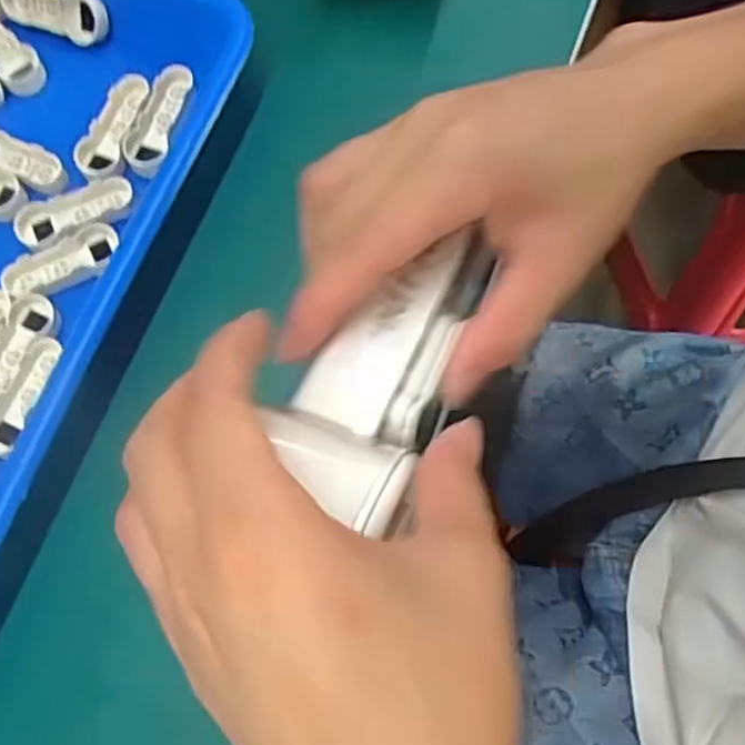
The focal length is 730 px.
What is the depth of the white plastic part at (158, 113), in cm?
31.9
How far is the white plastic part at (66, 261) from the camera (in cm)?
30.4
